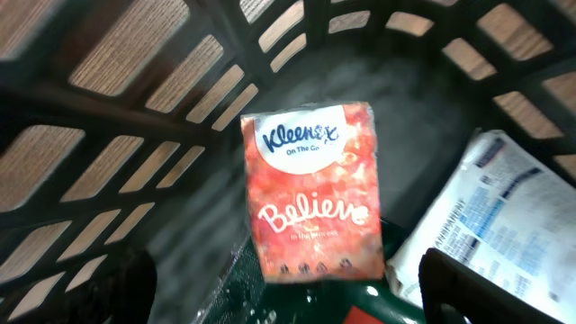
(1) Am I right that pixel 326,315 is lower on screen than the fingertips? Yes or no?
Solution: yes
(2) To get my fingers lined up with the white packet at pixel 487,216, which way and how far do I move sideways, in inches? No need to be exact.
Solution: 4in to the right
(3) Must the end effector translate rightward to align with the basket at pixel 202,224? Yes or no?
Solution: no
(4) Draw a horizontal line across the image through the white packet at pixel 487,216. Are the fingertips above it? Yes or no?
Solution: no
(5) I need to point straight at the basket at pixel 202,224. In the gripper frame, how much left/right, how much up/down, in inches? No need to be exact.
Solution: 2in to the left; 1in down
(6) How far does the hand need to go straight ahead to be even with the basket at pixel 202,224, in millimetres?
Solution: ~50mm
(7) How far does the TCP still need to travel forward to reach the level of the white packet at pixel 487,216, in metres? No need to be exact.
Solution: ~0.04m
